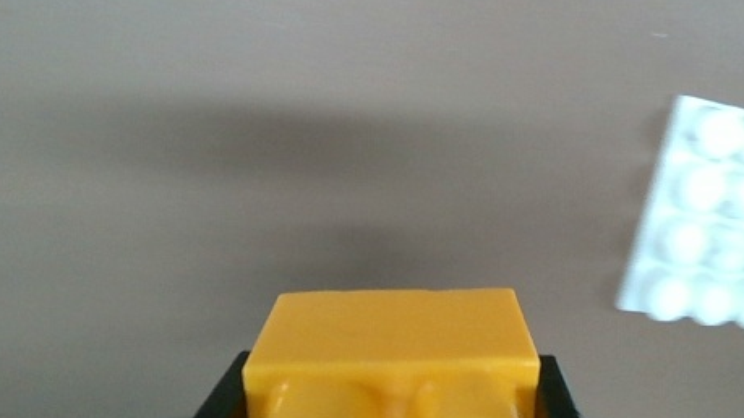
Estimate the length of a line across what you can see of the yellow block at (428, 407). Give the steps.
Physical span ≈ 6.1 cm
Edge pixels: (248, 407), (532, 407)
Apparent span = 532 - 248 = 284 px
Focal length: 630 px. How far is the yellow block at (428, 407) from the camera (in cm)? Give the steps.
Distance = focal length × physical span / apparent span = 630 × 6.1 / 284 = 13.5 cm
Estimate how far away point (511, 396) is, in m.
0.14
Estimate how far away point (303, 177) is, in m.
0.30
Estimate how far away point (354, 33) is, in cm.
29.2
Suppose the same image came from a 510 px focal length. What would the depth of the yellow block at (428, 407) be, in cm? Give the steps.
Distance = focal length × physical span / apparent span = 510 × 6.1 / 284 = 11.0 cm
